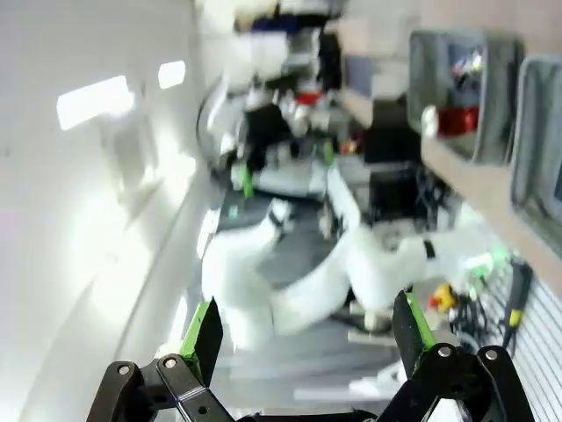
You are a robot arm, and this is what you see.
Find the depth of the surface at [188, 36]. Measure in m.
That's 4.594 m.
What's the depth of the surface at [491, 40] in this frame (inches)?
Roughly 13.4 in.
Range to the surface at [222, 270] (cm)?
72.3 cm, roughly.
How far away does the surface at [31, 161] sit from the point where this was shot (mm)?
The camera is 1416 mm from the surface at [31, 161].
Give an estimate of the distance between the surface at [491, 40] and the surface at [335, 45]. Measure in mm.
Around 1925 mm, point to point.
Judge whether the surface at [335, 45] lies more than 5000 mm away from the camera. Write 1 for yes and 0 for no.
0
